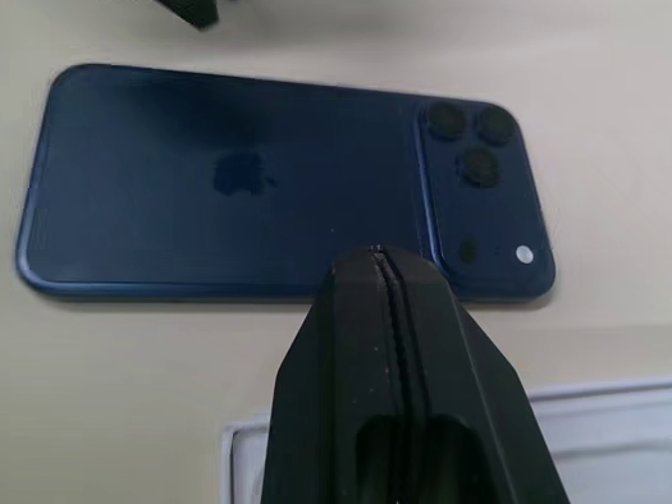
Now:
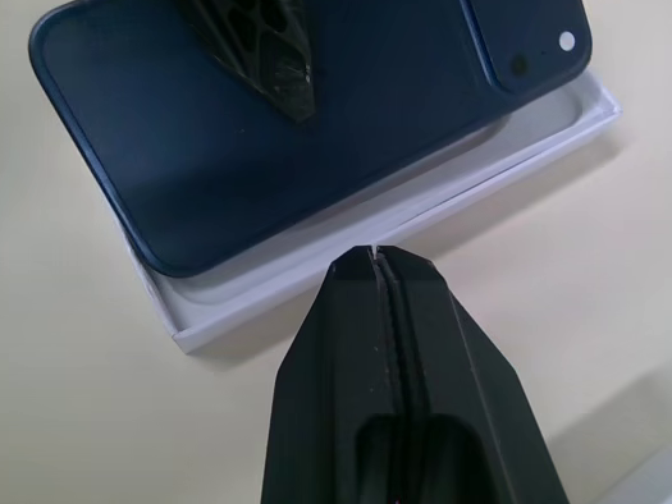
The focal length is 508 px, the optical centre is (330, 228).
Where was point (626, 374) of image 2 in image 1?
out of view
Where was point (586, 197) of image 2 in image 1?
out of view
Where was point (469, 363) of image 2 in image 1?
on the gripper
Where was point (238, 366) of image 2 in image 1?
out of view
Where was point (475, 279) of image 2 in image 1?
out of view
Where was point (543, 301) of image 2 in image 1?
out of view
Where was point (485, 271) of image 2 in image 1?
out of view
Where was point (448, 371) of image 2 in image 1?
on the gripper
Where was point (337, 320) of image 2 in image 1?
on the gripper
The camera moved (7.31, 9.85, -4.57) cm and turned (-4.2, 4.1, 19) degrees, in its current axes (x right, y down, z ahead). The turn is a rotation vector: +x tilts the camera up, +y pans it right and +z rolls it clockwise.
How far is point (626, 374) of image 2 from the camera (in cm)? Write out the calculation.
Same point in image 1: out of view, so can't triangulate
Estimated depth ≈ 15.8 cm
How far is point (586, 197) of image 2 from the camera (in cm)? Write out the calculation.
Same point in image 1: out of view, so can't triangulate
Estimated depth ≈ 17.8 cm
